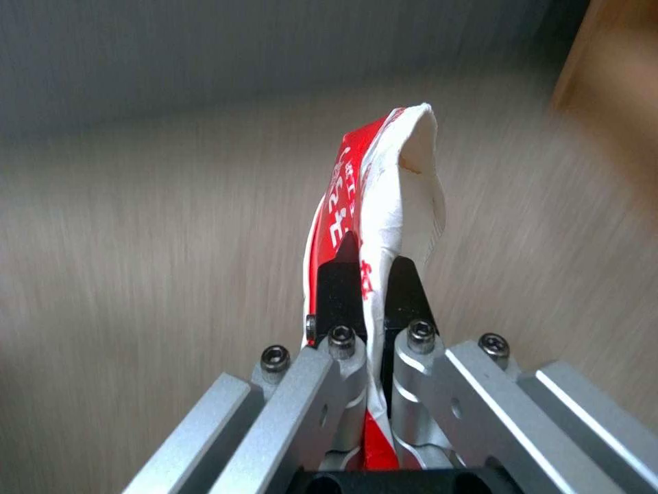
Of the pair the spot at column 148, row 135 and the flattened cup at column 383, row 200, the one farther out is the spot at column 148, row 135.
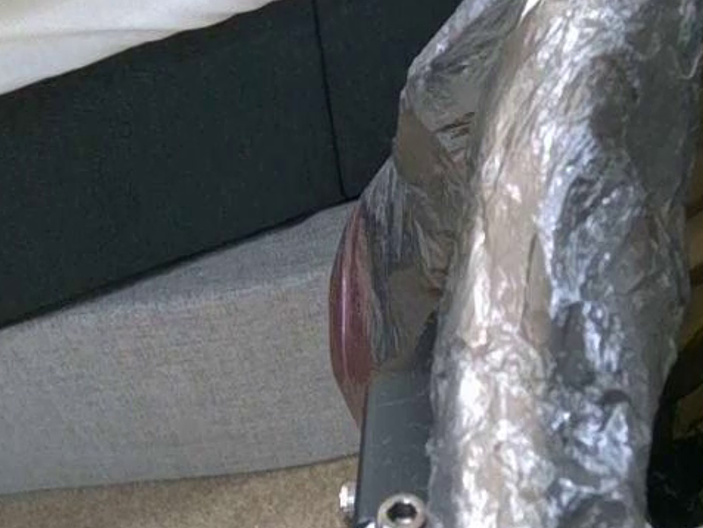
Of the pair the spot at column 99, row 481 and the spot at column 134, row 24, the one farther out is the spot at column 99, row 481.
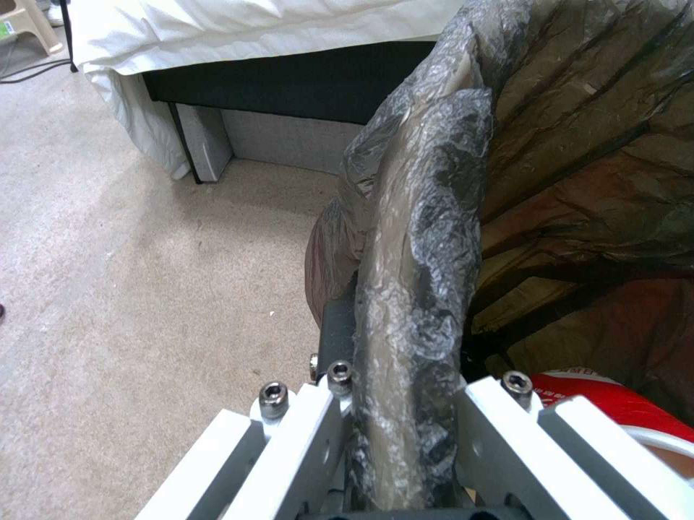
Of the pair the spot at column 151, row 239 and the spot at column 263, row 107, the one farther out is the spot at column 151, row 239.
